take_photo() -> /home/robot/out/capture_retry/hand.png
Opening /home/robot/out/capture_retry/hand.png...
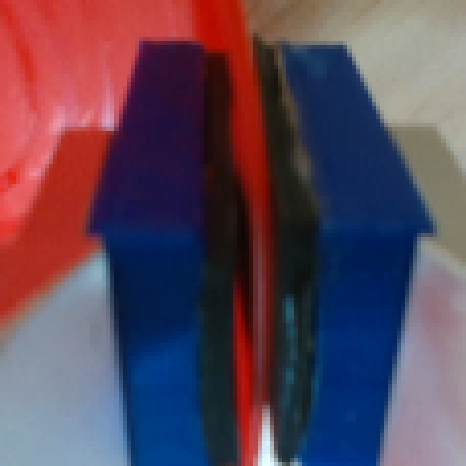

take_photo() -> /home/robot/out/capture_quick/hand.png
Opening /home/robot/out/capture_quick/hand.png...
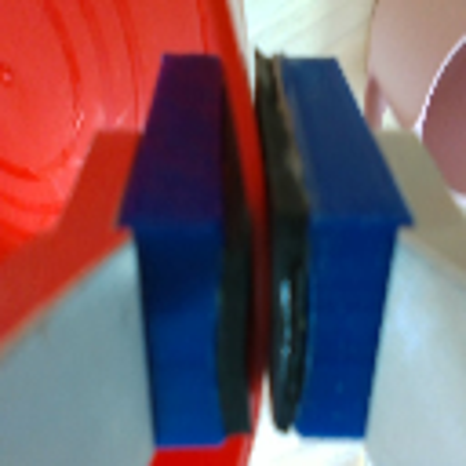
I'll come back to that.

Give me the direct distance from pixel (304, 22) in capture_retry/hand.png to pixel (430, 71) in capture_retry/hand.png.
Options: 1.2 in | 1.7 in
1.2 in
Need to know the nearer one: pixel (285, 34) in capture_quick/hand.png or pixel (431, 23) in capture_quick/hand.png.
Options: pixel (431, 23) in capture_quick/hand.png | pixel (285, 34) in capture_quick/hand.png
pixel (431, 23) in capture_quick/hand.png
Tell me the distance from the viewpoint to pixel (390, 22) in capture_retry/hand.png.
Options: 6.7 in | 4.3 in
4.3 in
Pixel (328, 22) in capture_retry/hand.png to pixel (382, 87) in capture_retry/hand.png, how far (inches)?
0.6 in
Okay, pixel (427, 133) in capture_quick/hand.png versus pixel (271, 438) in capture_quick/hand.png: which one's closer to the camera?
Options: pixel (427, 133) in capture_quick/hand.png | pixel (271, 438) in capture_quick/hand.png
pixel (427, 133) in capture_quick/hand.png
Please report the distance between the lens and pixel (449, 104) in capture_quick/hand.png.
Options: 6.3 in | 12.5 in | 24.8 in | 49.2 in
12.5 in
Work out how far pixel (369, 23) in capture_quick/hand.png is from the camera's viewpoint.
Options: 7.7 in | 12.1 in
12.1 in
